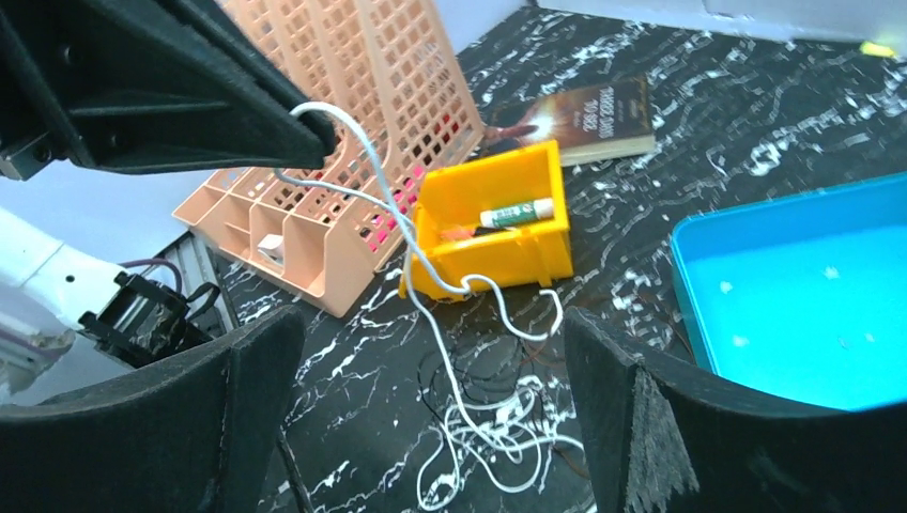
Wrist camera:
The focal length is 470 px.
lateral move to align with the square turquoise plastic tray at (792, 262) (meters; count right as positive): 0.279
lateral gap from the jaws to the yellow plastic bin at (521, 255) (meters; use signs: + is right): 0.069
